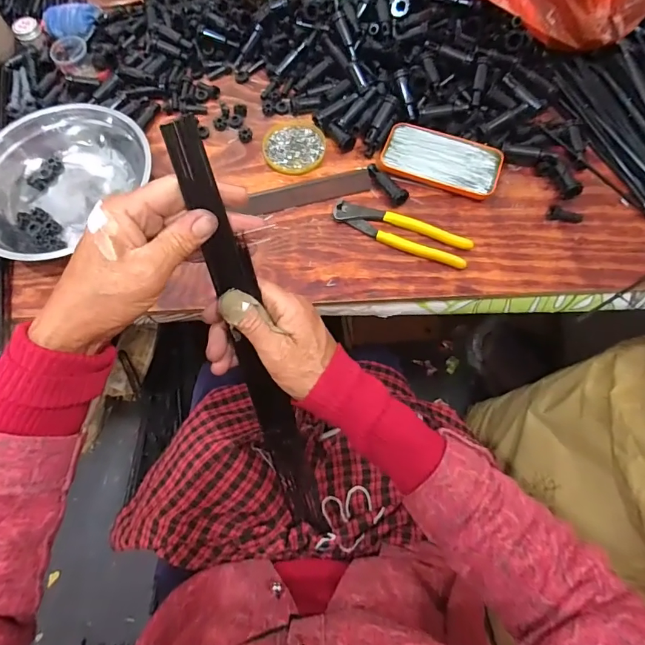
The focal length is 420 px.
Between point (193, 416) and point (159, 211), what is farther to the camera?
point (193, 416)

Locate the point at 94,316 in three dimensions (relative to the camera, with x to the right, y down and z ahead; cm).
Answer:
(-13.9, -0.5, 24.7)

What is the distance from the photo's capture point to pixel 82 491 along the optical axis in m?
1.10

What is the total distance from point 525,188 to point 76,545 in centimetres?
124.4

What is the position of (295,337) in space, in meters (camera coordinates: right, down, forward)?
(-0.022, 0.009, 0.318)

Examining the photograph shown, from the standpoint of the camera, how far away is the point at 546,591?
0.31 m

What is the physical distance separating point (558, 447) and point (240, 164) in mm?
711

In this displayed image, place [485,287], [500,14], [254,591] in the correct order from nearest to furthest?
[254,591] → [485,287] → [500,14]

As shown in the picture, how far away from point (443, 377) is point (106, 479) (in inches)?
36.94

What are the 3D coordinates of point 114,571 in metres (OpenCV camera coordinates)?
(-0.507, 0.591, 1.052)

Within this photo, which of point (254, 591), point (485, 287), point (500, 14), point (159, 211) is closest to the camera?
point (159, 211)

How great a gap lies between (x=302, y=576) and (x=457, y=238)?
415mm

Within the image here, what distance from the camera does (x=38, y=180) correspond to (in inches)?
20.21

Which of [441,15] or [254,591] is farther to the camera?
[441,15]

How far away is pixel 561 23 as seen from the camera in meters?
0.55

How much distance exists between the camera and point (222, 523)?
527 mm

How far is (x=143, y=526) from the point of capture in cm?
55.7

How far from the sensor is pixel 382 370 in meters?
0.68

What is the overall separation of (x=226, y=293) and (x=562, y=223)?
441mm

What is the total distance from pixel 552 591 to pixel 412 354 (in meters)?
0.96

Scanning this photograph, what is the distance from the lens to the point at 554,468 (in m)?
0.81

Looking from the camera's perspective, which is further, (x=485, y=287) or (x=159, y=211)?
(x=485, y=287)

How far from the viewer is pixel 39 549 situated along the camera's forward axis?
0.950 feet
